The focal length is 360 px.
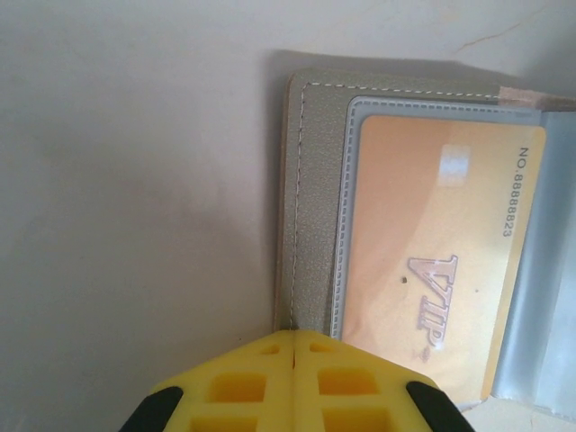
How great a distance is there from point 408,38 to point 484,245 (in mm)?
60

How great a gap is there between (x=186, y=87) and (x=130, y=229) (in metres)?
0.031

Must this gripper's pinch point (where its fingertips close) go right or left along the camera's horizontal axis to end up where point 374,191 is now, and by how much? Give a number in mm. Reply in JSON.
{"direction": "right", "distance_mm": 19}

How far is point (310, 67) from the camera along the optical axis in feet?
0.266

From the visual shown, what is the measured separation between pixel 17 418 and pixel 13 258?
3.4 cm

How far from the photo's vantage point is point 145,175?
0.236 ft

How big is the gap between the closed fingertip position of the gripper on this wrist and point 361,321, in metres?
0.019

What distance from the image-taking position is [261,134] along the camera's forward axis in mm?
80

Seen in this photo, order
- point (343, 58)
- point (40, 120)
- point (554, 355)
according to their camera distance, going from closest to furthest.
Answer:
1. point (40, 120)
2. point (343, 58)
3. point (554, 355)

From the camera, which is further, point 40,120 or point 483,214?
point 483,214

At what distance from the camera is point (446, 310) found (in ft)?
0.331

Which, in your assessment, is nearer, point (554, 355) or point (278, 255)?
point (278, 255)

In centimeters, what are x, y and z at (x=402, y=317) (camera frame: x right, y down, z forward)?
(3.1, 2.8, 9.7)

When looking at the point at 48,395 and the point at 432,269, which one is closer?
the point at 48,395

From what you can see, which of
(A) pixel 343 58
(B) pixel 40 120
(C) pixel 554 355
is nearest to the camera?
(B) pixel 40 120

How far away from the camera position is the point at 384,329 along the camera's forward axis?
96 mm

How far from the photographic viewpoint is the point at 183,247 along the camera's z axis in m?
0.078

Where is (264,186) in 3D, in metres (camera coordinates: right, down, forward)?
(-0.006, -0.007, 0.083)

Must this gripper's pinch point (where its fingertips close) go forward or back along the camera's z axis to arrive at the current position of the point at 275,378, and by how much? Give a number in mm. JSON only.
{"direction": "back", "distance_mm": 27}

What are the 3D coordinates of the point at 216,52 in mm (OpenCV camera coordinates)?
(-15, -34, 73)

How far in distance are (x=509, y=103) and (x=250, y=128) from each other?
6.9 cm

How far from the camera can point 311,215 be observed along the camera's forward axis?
83 millimetres

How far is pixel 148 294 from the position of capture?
7.7 centimetres

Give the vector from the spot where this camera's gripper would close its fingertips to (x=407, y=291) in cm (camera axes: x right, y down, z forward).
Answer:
(3.1, -1.4, 0.2)

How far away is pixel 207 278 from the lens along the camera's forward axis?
8.2cm

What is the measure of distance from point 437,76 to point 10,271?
0.110 meters

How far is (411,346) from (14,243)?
9.8 cm
